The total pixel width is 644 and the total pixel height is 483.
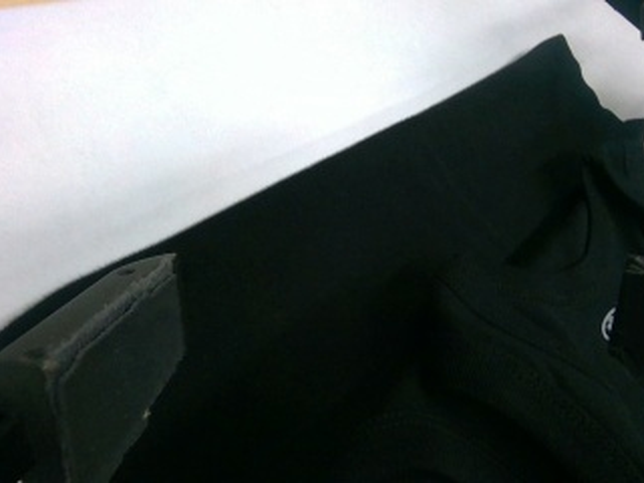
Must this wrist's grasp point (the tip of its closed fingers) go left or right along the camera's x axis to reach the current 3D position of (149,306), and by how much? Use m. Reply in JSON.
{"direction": "left", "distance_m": 0.049}

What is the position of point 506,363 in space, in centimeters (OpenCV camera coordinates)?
(7.5, 4.9, 17.1)

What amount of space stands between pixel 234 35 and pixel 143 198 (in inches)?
4.39

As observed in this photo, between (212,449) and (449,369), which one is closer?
(212,449)

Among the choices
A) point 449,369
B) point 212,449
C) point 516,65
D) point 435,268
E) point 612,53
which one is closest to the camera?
point 212,449

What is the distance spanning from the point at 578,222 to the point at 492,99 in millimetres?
93

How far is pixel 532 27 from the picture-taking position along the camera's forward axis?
1.156 feet

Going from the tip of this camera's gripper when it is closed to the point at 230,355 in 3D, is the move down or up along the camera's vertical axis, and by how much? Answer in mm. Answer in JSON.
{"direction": "down", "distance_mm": 29}

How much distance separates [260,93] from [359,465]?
0.548ft

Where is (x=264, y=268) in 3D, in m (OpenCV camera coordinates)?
(-0.021, 0.010, 0.162)

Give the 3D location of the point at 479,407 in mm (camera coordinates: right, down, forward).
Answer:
(59, 62, 158)

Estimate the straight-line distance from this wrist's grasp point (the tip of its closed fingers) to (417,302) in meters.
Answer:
0.068

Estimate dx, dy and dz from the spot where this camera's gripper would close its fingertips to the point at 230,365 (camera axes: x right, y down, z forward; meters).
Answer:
(-0.048, 0.032, 0.030)

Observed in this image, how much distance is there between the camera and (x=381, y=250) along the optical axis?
0.598ft

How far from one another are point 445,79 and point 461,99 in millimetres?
23

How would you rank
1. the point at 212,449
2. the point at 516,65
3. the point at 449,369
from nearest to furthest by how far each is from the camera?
the point at 212,449 → the point at 449,369 → the point at 516,65

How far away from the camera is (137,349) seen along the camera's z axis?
2.90 inches

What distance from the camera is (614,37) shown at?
15.63 inches

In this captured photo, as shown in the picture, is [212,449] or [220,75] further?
[220,75]

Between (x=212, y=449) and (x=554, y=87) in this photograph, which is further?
(x=554, y=87)

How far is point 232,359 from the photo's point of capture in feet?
0.470

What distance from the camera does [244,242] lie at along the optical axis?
0.540 ft

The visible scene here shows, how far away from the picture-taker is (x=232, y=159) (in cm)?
18.8

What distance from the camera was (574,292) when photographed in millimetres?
204

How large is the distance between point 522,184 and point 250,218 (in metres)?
0.155

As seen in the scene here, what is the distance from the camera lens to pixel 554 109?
0.282 meters

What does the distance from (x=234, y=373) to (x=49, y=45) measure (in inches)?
6.20
